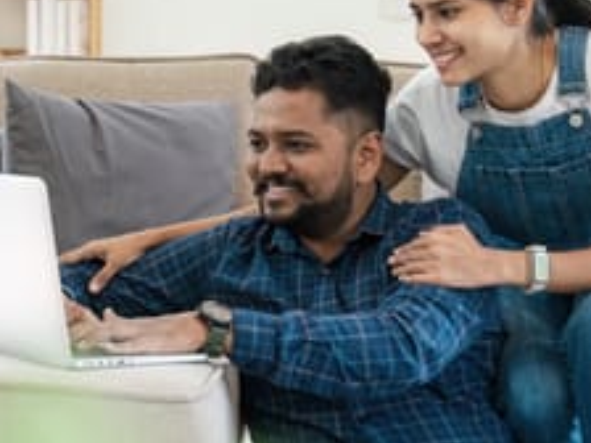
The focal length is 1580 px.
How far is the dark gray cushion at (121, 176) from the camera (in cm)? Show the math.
Opposite edges: (3, 166), (240, 166)
True span ≈ 36.0 cm
Span in the image = 240 - 3 = 237 px
Distance = focal length × true span / span in the image = 1580 × 36.0 / 237 = 240.0 cm
